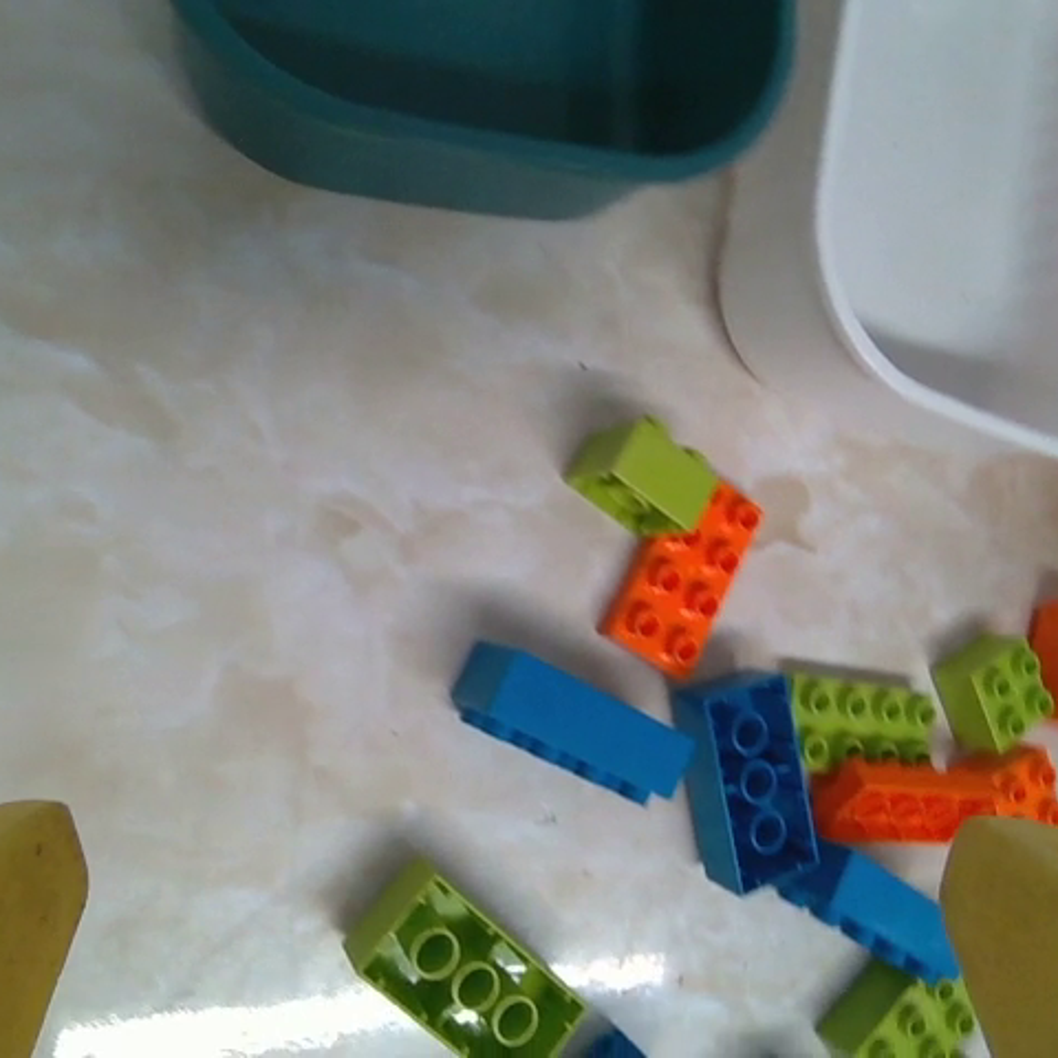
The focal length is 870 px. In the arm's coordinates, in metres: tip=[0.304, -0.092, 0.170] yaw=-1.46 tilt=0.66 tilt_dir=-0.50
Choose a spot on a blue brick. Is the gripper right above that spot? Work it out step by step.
Blue brick: pixel (519, 699)
Where the gripper would land: (280, 699)
Error right in the picture ≈ 0.056 m
Error up in the picture ≈ 0.001 m
Picture right, in the arm's axes = (cos(yaw), sin(yaw)) = (cos(-1.46), sin(-1.46)) = (0.111, -0.994)
Picture up, in the arm's axes = (-sin(yaw), cos(yaw)) = (0.994, 0.111)
Move = error right × picture right + error up × picture up = 0.056 × (0.111, -0.994) + 0.001 × (0.994, 0.111) = (0.007, -0.056) m
Goal = tip + move = (0.304, -0.092) + (0.007, -0.056) = (0.311, -0.148) m
Distance to move = √(0.007² + (-0.056)²) = 0.056 m
Lined up (within 0.02 m)? 0.056 ≥ 0.02, so no
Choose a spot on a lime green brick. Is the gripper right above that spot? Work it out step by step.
Lime green brick: pixel (995, 695)
Where the gripper would land: (280, 699)
Error right in the picture ≈ 0.246 m
Error up in the picture ≈ -0.007 m
Picture right, in the arm's axes = (cos(yaw), sin(yaw)) = (cos(-1.46), sin(-1.46)) = (0.111, -0.994)
Picture up, in the arm's axes = (-sin(yaw), cos(yaw)) = (0.994, 0.111)
Move = error right × picture right + error up × picture up = 0.246 × (0.111, -0.994) + (-0.007) × (0.994, 0.111) = (0.020, -0.245) m
Goal = tip + move = (0.304, -0.092) + (0.020, -0.245) = (0.324, -0.337) m
Distance to move = √(0.020² + (-0.245)²) = 0.246 m
Lined up (within 0.02 m)? 0.246 ≥ 0.02, so no
